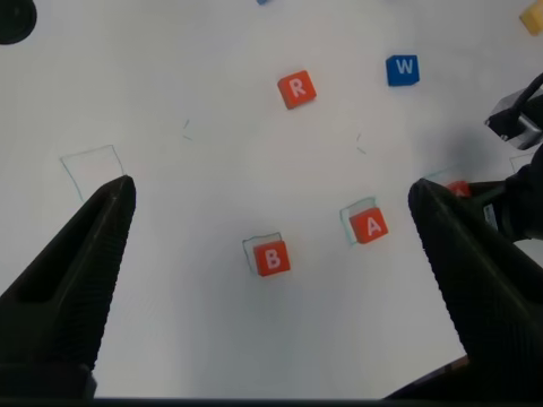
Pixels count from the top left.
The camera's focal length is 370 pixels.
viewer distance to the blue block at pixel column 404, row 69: 16.1 inches.
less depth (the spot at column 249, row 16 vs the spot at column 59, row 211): The spot at column 59, row 211.
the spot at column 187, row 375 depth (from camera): 13.6 inches.
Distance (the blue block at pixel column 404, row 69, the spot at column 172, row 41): 9.8 inches.
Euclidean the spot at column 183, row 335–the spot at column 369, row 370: 7.9 inches.
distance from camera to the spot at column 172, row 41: 14.0 inches.
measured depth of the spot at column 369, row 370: 15.6 inches.
